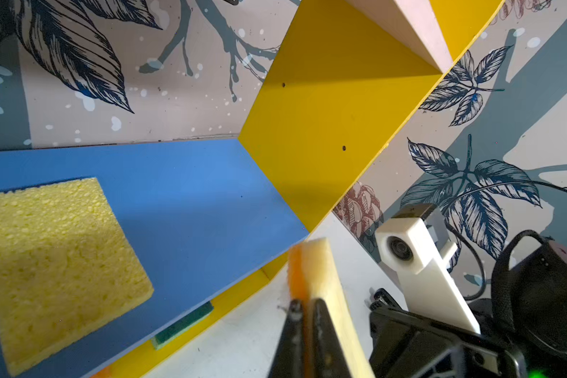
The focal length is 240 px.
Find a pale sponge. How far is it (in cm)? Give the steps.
Location: (61, 268)
Edges: (38, 187), (82, 337)
Span in the image = sqrt((82 - 38)^2 + (337 - 187)^2) = 156 px
Real span ≈ 12.0 cm
Depth = focal length * real span / span in the image = 240 * 12.0 / 156 = 18.5 cm
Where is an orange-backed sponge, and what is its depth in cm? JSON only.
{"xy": [313, 277], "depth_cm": 9.5}
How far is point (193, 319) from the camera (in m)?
0.306
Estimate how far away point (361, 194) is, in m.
0.712
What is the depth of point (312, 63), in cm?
31.8
